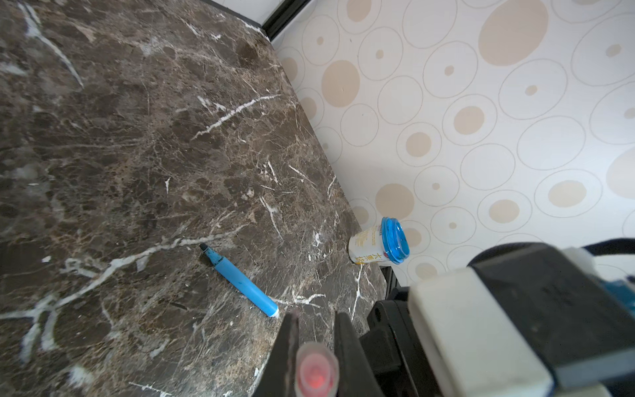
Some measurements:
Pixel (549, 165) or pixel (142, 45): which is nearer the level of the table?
pixel (142, 45)
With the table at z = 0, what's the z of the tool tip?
17.1 cm
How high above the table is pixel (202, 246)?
0.0 cm
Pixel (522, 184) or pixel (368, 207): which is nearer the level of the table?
pixel (368, 207)
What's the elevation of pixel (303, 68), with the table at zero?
2.1 cm
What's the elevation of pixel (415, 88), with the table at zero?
24.4 cm
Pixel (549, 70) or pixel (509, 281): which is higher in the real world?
pixel (549, 70)
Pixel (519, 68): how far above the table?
42.1 cm
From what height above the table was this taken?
23.6 cm
